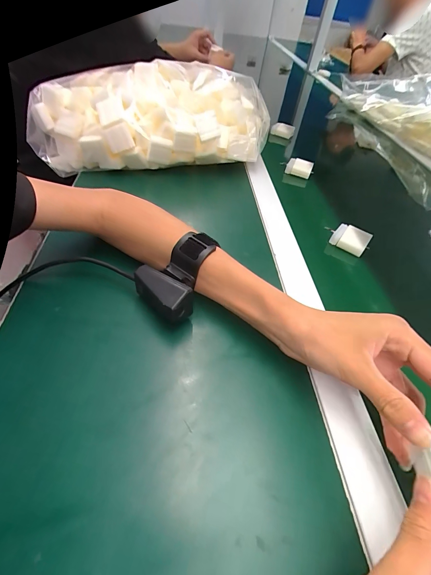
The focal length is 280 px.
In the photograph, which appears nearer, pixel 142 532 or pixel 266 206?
pixel 142 532

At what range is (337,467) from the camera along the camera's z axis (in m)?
0.220

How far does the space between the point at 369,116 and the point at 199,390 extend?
3.204ft

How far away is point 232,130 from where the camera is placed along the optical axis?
1.595 feet

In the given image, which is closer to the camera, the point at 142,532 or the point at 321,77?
the point at 142,532

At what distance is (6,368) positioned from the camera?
24.4cm

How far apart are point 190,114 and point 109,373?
0.404 metres

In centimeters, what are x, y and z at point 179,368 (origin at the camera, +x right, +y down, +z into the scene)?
(-3.3, 7.5, 26.4)

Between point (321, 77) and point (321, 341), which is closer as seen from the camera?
point (321, 341)

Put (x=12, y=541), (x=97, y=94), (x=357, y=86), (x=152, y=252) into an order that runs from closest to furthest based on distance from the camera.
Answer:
(x=12, y=541) → (x=152, y=252) → (x=97, y=94) → (x=357, y=86)

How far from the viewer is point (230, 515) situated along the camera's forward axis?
196 millimetres

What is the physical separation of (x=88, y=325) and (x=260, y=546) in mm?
229

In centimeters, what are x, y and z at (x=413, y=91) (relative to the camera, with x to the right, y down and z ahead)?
(59.5, -58.9, 85.3)

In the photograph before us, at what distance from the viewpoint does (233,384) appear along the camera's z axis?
0.859 feet

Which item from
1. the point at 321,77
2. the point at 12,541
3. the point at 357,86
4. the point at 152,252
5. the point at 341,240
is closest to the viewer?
the point at 12,541

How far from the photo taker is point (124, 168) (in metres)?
0.492

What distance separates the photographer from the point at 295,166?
55.0 centimetres

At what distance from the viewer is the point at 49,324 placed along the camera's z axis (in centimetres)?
28.2

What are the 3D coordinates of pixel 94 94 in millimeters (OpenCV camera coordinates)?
(-191, -306, 450)

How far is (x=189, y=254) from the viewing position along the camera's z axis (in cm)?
28.7

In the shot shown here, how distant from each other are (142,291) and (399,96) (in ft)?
3.508

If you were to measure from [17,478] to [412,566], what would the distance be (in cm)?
24.2

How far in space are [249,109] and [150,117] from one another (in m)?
0.195
